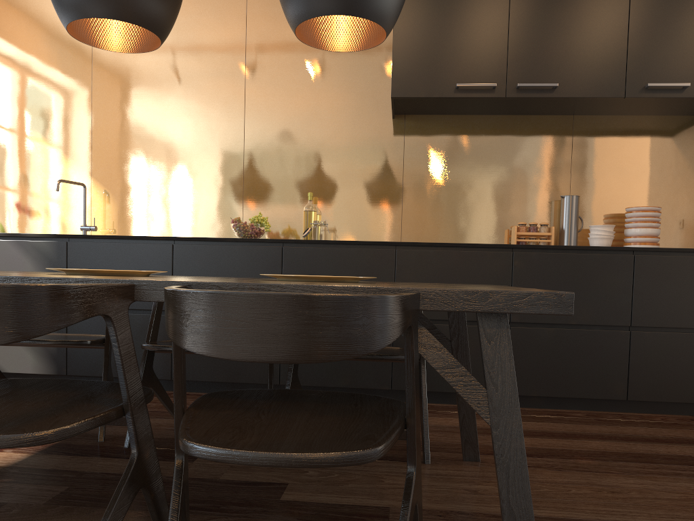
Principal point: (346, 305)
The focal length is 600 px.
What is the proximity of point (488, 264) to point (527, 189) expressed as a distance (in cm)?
93

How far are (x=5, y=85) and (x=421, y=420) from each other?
150 inches

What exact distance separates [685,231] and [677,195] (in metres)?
0.24

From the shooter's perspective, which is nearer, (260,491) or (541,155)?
(260,491)

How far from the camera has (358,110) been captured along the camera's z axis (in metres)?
3.95

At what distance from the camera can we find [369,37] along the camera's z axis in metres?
1.91

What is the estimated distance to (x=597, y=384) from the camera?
3212 mm

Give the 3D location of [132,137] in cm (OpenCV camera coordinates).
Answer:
(-147, -115, 410)

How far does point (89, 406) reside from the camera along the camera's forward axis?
1306 mm

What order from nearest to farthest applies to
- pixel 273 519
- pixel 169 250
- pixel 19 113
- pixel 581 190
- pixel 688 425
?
1. pixel 273 519
2. pixel 688 425
3. pixel 169 250
4. pixel 581 190
5. pixel 19 113

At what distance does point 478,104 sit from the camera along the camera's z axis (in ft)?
11.9

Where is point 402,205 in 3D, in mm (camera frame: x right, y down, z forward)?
(367, -662, 3980)

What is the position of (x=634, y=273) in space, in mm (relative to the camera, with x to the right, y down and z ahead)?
(1519, -172, 3171)

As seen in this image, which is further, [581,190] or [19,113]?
[19,113]

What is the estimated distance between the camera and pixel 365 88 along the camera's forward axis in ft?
12.9

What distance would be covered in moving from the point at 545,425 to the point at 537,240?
1287mm

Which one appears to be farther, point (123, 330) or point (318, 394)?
point (318, 394)

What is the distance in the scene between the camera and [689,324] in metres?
3.15

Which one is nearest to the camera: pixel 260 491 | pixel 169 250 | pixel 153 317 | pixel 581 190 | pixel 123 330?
pixel 123 330

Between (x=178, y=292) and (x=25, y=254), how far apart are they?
2.94 meters

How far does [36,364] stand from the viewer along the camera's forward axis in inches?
138

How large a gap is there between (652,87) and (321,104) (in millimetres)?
1977

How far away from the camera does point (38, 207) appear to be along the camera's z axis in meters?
4.19
